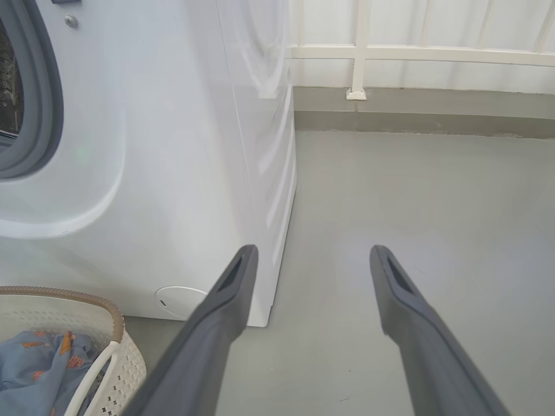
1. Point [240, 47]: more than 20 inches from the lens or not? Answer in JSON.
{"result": false}
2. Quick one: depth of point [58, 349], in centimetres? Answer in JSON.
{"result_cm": 39.2}
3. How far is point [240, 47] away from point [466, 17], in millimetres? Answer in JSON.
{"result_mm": 940}
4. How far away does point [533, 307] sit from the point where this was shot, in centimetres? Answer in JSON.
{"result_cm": 43.2}
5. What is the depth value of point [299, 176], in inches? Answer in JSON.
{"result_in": 30.6}
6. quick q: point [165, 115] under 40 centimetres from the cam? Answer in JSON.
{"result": true}
